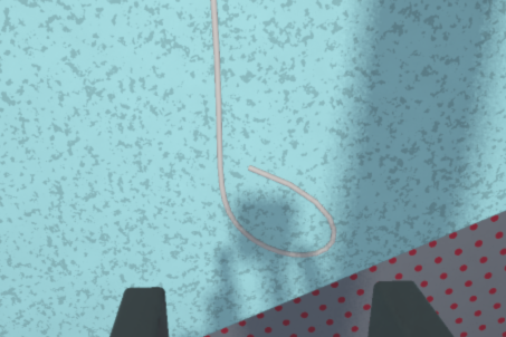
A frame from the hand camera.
(1) What distance lies between the spot at pixel (139, 172) and the tips of the gripper?
a. 2.3 inches
b. 6.4 inches
c. 3.8 inches
d. 10.8 inches
Solution: d.
(2) Tell me the distance from the camera to the spot at pixel (102, 198).
a. 14.7 inches
b. 26.4 inches
c. 47.6 inches
Solution: a.
(3) Which side of the fingers is the spot at pixel (102, 198) on, and how far over?
a. 4.0 inches left
b. 4.0 inches right
Solution: a.
